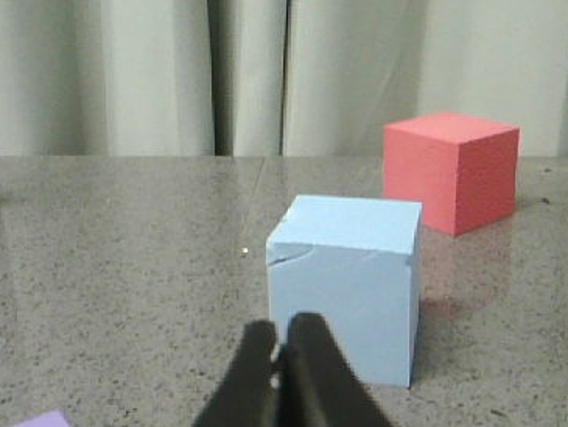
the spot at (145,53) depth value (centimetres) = 63
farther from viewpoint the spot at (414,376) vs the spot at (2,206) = spot at (2,206)
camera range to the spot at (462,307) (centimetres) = 39
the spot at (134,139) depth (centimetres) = 67
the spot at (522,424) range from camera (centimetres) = 30
